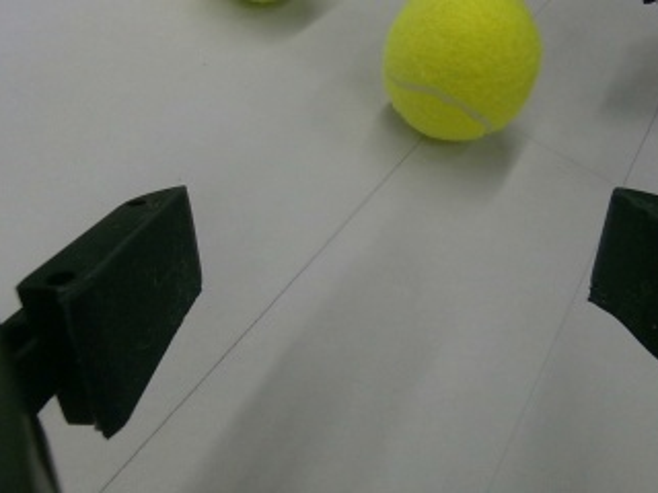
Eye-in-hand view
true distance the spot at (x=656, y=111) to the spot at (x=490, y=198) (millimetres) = 136
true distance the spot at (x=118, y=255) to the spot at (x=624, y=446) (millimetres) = 161
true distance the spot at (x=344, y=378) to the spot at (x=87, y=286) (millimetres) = 99
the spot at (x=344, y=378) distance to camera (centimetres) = 14.7
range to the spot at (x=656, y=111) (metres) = 0.239
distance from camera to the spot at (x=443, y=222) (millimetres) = 185
